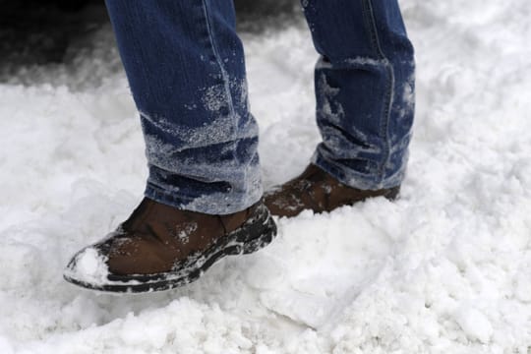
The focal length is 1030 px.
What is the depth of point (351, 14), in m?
1.415
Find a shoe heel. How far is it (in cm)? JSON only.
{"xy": [258, 232], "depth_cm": 139.5}
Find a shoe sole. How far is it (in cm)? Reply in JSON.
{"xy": [196, 264], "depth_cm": 135.7}
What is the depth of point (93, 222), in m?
1.561
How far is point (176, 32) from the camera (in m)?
1.217
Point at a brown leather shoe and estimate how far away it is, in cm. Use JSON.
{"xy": [168, 247], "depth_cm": 134.5}
